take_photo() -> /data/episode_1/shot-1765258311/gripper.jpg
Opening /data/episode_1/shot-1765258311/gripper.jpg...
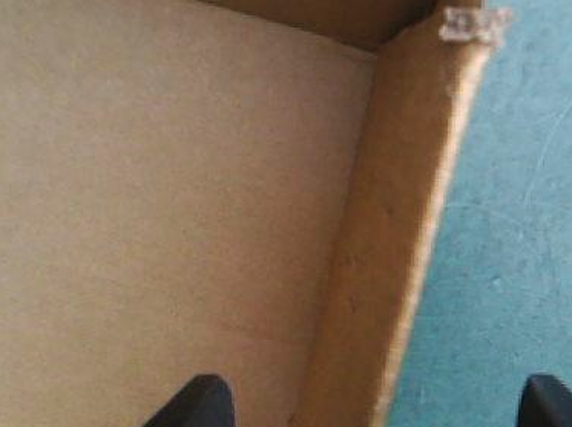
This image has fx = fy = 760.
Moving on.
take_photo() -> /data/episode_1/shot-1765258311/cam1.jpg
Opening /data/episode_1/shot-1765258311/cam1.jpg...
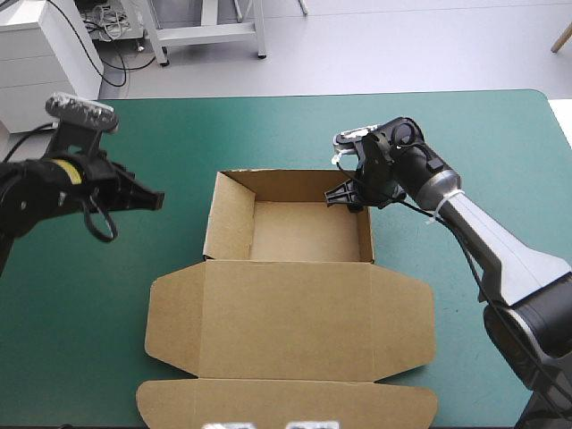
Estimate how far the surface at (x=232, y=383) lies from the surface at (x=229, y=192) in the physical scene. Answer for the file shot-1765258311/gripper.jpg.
58mm.
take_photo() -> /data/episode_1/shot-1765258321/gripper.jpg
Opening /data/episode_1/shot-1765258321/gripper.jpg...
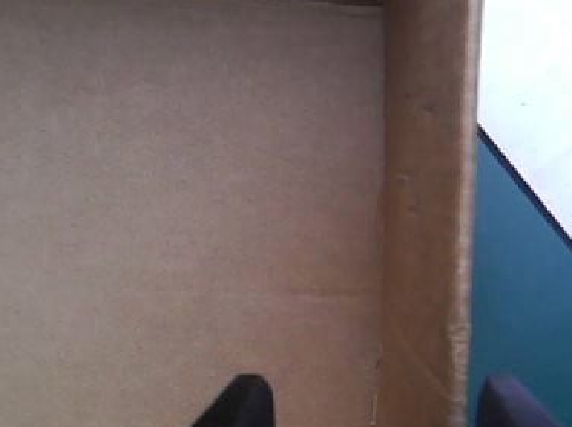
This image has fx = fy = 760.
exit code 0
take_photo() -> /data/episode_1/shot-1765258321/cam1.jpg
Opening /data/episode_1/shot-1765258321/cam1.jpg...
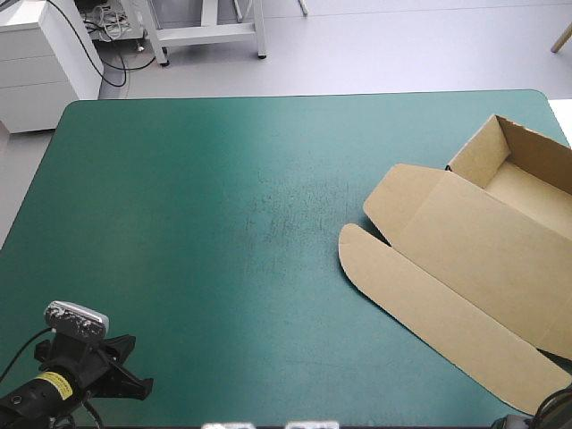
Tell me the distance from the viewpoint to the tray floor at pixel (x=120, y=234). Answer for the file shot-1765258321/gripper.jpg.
240mm.
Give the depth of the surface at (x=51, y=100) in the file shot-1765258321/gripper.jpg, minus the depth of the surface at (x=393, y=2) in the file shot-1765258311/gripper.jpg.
71mm.
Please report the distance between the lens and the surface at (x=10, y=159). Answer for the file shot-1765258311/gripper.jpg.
232mm.
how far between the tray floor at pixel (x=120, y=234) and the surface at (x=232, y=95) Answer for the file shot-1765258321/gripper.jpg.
55mm.
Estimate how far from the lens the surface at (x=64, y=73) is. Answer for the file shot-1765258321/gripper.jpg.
238mm.
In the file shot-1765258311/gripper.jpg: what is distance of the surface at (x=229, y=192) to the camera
229mm.
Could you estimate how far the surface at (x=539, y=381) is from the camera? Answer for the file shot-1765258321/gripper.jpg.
237mm.
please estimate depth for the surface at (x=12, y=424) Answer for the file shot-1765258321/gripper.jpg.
252mm.
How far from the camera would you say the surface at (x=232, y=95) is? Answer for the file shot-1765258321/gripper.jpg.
235mm.
